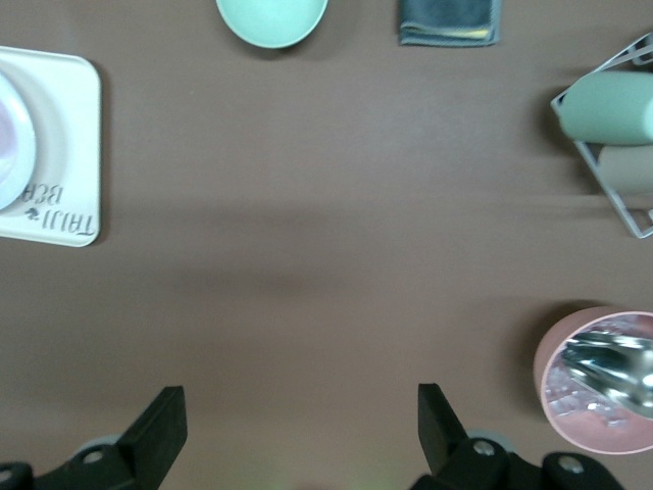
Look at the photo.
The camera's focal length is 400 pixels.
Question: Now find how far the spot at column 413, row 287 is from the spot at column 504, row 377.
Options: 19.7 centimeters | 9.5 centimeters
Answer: 19.7 centimeters

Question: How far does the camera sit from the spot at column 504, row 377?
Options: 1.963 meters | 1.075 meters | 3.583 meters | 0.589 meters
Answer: 0.589 meters

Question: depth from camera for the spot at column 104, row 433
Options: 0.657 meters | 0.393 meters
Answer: 0.657 meters

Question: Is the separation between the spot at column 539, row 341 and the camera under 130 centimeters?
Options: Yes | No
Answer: Yes

